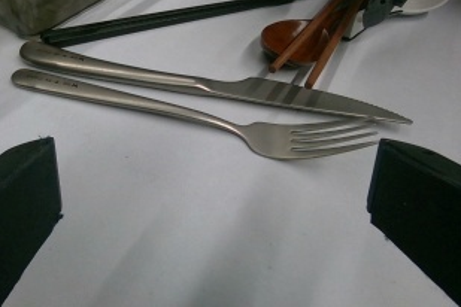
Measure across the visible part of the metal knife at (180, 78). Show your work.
True size ~ 22.6 cm
Opposite edges: (19, 52), (399, 114)
Size in the image = sqrt((399 - 19)**2 + (114 - 52)**2) = 385 px
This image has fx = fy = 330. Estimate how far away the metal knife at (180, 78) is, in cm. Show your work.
Distance = focal length * true size / size in the image = 330 * 22.6 / 385 = 19.4 cm
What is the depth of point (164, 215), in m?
0.14
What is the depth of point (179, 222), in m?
0.14
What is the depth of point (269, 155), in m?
0.17
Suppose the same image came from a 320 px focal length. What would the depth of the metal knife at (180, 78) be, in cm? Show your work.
Distance = focal length * true size / size in the image = 320 * 22.6 / 385 = 18.8 cm
